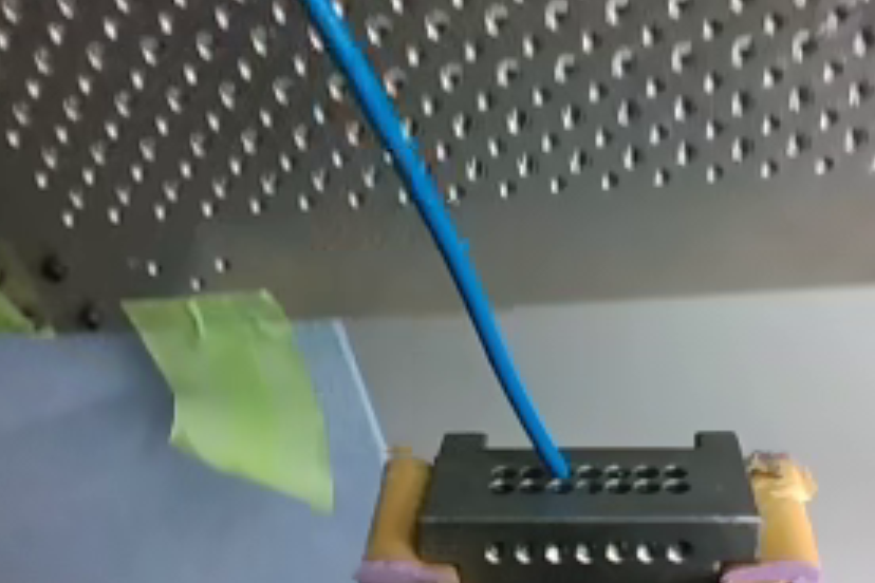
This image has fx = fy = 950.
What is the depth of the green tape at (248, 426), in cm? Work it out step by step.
Actual span ≈ 7.2 cm
Opposite edges: (173, 426), (308, 378)
Span in pixels = sqrt((308 - 173)^2 + (426 - 378)^2) = 143 px
Depth = focal length * actual span / span in pixels = 950 * 7.2 / 143 = 47.8 cm
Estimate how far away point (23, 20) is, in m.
0.32
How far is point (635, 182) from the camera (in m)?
0.36
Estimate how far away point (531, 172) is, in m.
0.36
